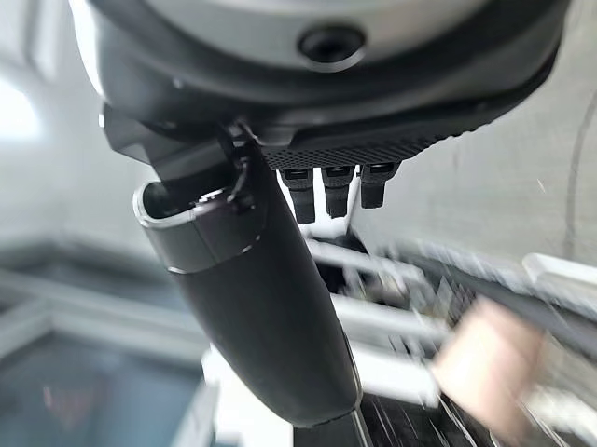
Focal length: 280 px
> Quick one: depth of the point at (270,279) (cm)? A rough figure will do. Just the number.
7
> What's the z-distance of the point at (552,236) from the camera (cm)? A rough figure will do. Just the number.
82
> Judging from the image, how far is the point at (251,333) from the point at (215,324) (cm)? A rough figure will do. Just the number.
1
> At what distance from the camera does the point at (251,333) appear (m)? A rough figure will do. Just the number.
0.07
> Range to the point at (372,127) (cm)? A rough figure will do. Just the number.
6
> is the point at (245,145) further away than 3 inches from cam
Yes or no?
No.
